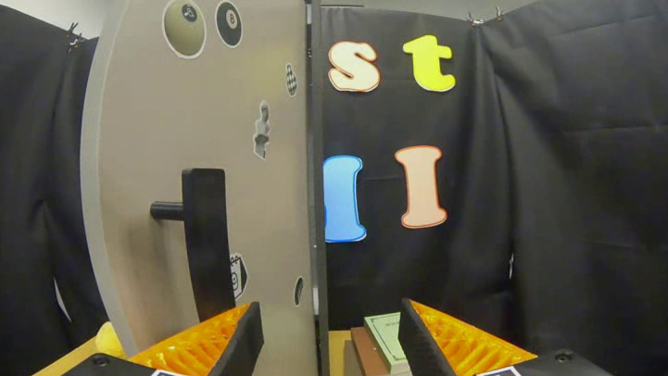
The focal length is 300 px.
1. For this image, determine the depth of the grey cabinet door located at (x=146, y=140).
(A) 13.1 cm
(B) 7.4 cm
A
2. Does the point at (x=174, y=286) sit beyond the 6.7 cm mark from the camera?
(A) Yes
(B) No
A
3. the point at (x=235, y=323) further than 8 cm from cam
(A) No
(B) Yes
B
